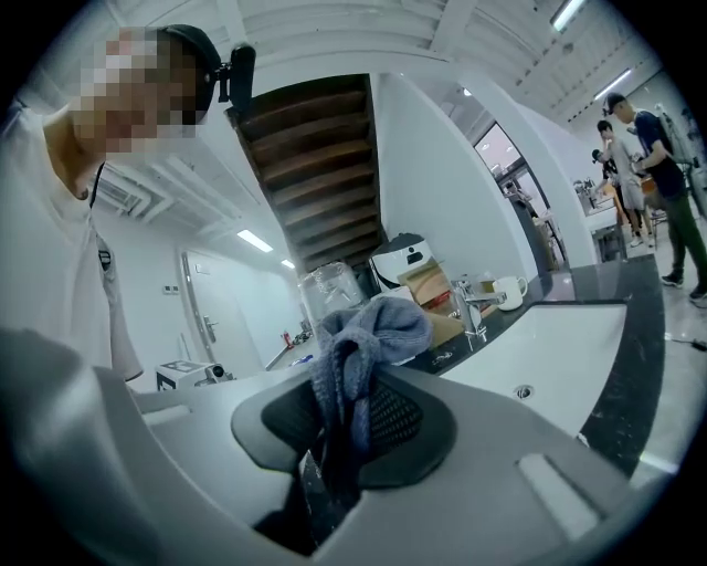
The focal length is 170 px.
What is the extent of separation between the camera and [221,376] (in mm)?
190

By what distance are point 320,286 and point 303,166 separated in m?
1.19

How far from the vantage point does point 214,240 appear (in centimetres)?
222.6

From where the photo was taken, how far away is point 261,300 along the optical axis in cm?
334.8

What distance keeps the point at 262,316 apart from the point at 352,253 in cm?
222.0

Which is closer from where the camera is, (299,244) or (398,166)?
(398,166)

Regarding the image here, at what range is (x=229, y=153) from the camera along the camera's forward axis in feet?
3.67

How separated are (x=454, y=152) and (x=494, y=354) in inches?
47.66

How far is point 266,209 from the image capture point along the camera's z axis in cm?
229.0

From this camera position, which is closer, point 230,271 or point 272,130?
point 272,130

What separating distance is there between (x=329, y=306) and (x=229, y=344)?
1.62 m

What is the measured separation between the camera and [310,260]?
96.14 inches

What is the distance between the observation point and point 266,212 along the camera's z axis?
2.38 metres

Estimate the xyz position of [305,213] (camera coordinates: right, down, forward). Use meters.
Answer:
(-0.514, -0.738, 1.827)

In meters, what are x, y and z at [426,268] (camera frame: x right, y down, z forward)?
(0.580, -0.072, 1.186)

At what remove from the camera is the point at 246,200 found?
1995 mm

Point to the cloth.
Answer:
(365, 333)

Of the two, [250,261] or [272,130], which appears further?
[250,261]
